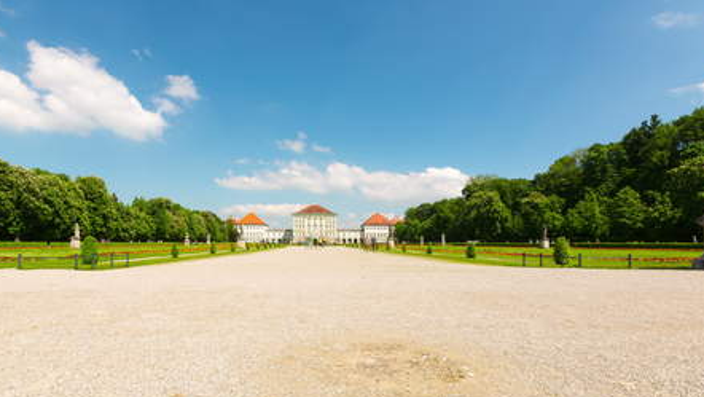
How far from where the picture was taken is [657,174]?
63.2 metres

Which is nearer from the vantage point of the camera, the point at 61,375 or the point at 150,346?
the point at 61,375

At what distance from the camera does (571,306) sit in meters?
10.3

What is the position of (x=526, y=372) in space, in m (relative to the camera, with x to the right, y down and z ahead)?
(2.04, 2.06, 5.37)

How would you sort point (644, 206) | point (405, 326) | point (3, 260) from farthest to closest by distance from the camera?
point (644, 206) → point (3, 260) → point (405, 326)

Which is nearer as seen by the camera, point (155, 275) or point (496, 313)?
point (496, 313)

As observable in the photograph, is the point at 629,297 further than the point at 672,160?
No

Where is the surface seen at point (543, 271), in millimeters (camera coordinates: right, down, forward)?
(8793, 3379, 20864)

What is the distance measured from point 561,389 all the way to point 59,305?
998 centimetres

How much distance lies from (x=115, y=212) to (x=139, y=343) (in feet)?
244

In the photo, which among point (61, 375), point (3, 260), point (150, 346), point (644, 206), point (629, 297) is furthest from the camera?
point (644, 206)

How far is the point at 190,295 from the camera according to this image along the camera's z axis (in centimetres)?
1139

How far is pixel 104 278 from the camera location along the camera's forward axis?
16.0 m

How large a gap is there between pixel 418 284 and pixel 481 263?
14223 millimetres

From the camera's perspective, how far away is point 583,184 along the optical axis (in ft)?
252

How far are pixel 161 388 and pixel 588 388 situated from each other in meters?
4.56

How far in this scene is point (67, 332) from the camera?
22.5 feet

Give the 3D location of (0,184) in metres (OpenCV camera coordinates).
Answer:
(-41.98, -1.67, 48.23)

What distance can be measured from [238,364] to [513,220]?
74.3 metres

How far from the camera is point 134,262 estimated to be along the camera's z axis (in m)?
26.9

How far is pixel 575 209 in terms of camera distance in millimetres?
64935

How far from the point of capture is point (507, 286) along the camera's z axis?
14.5 m

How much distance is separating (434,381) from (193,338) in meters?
3.83
